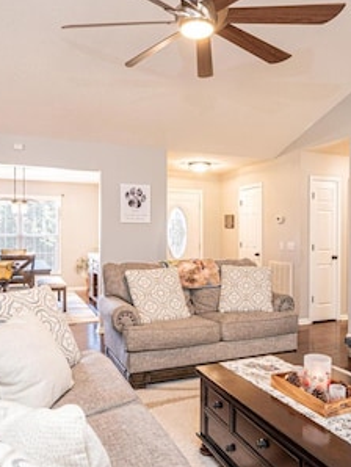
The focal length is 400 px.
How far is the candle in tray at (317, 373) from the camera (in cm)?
197.8
